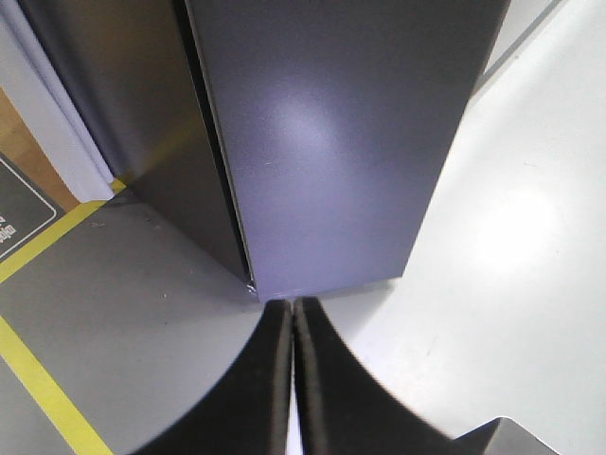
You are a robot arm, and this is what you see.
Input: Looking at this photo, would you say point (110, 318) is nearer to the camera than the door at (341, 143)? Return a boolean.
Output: false
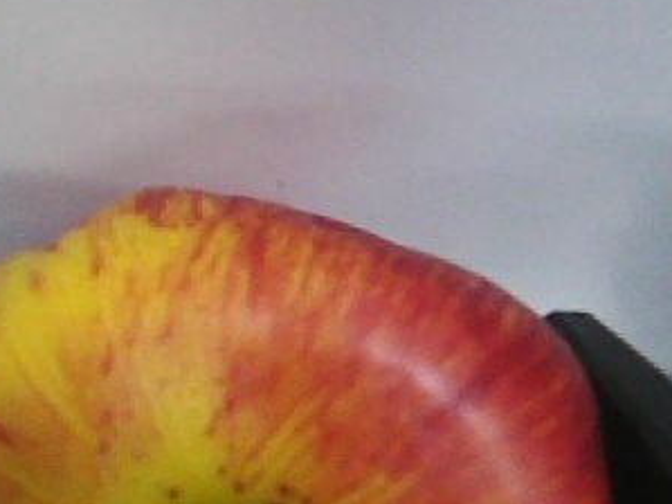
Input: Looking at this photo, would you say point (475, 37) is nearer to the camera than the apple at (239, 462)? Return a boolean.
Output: false
